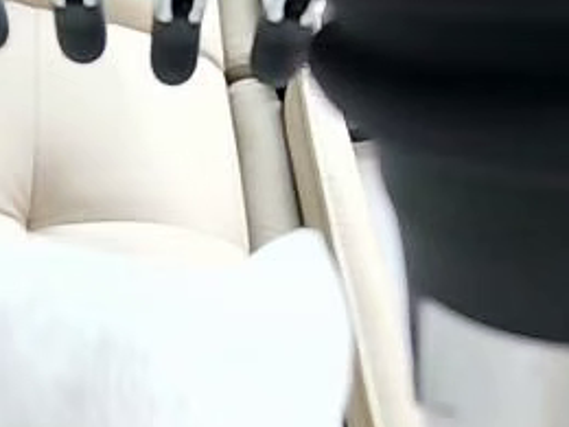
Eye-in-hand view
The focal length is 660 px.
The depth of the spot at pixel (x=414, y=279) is 76 millimeters.
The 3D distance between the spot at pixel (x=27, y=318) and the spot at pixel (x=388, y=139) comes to 65 millimeters.
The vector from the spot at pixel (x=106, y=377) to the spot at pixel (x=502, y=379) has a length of 52 millimeters.
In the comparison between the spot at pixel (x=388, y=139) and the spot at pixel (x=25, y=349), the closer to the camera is the spot at pixel (x=388, y=139).
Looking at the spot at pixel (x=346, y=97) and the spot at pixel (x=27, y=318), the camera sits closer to the spot at pixel (x=346, y=97).
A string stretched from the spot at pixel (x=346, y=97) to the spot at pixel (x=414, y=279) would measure 22 millimeters.
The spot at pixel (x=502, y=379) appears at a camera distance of 72 millimeters.
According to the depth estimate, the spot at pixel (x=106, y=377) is 93 millimeters from the camera.
